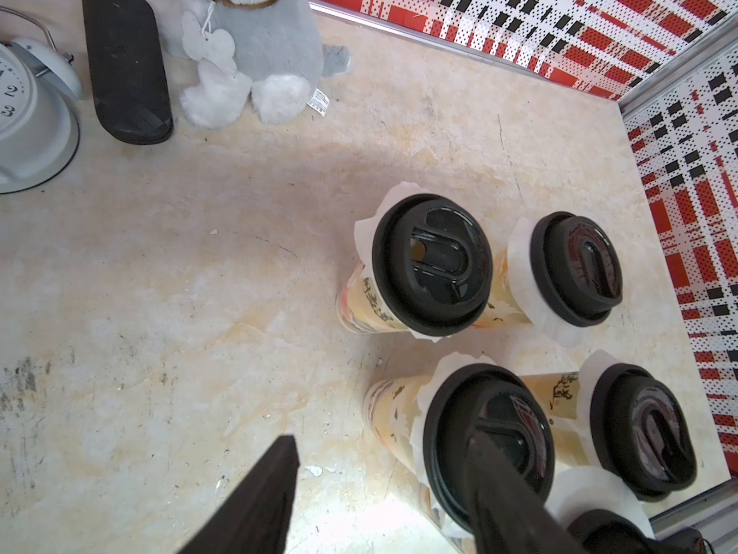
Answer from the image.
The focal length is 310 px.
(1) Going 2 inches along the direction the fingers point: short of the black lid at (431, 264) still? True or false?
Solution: true
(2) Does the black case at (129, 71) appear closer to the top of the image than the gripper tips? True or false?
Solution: True.
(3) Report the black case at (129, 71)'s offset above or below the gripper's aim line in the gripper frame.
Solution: The gripper's vertical error to the black case at (129, 71), expressed in its own frame, is 0.12 meters up.
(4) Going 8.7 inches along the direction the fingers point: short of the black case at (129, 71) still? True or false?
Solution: true
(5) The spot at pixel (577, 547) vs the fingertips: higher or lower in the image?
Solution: The spot at pixel (577, 547) is lower in the image.
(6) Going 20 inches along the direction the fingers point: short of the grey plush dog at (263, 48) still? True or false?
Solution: false
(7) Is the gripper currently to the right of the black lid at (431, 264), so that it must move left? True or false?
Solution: false
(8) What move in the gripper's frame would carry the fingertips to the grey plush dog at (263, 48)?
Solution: You'd move 0.11 meters to the left, 0.13 meters up and 0.29 meters forward.
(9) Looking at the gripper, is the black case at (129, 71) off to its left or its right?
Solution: I'd say left.
